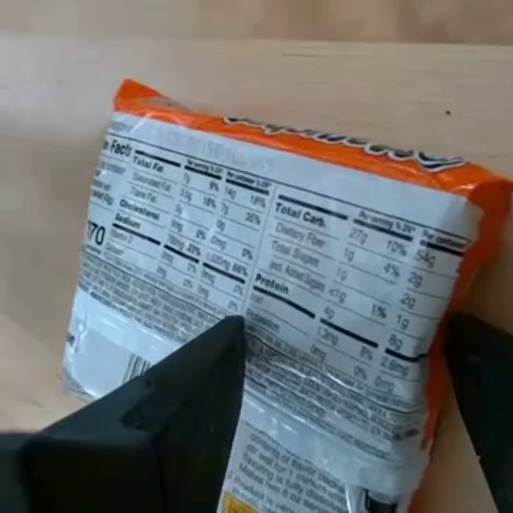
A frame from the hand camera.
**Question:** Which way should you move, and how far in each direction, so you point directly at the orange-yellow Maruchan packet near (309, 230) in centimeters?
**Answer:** left by 0.9 and up by 2.6

